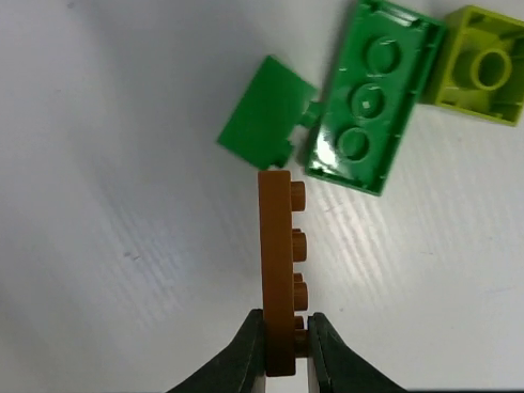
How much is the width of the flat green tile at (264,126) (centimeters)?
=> 2 centimeters.
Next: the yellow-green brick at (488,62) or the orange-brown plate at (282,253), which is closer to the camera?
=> The orange-brown plate.
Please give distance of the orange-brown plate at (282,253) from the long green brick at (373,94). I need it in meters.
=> 0.07 meters.
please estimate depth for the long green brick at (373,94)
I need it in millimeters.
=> 153 millimeters.
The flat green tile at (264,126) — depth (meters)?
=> 0.13 meters.
